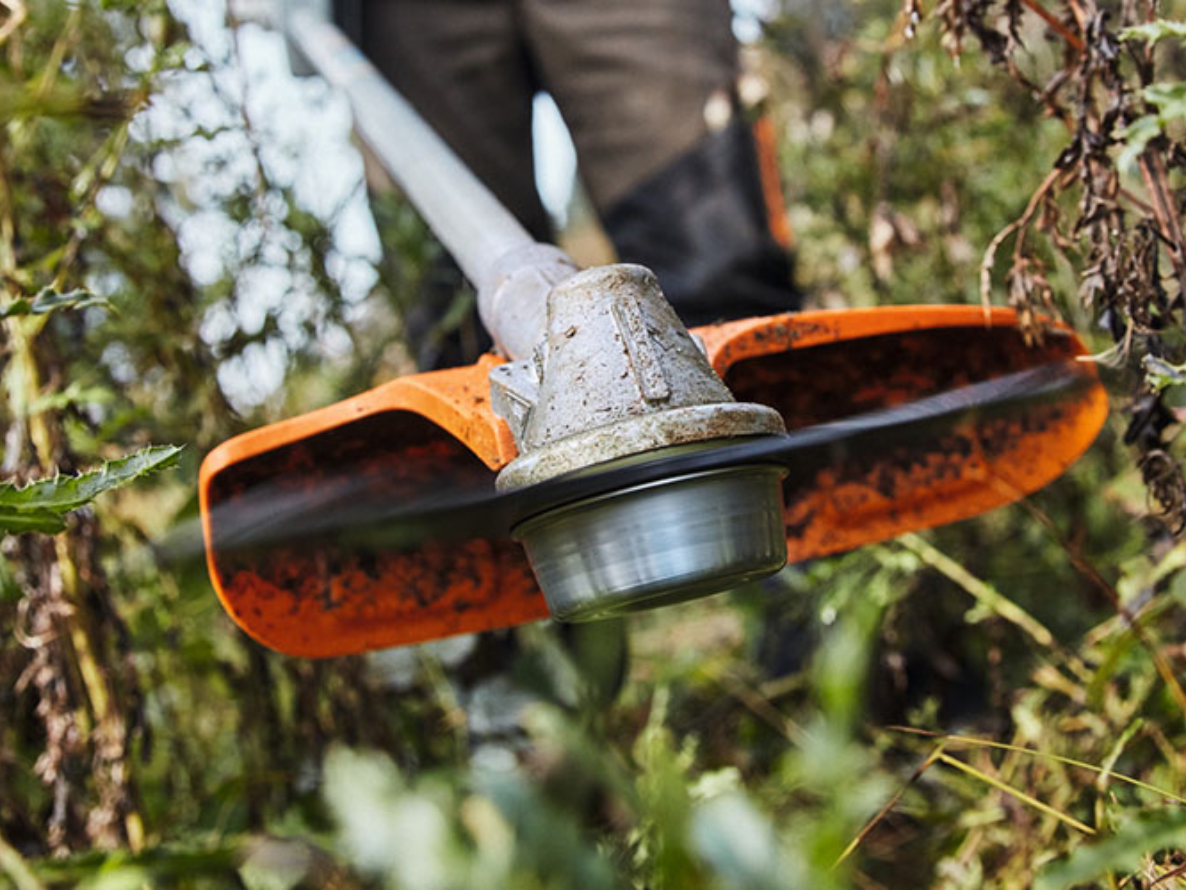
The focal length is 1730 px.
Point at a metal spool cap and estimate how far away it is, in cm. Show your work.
Position in the image: (659, 540)
Edge pixels: (535, 568), (780, 511)
Size in the image = √((780 - 535)² + (568 - 511)²) = 252 px
Physical size ≈ 9.5 cm
Distance = focal length × physical size / size in the image = 1730 × 9.5 / 252 = 65.2 cm
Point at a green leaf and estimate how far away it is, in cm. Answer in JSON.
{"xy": [25, 499], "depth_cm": 58.7}
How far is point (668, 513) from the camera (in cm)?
64.0
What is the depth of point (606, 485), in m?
0.65
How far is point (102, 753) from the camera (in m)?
0.87
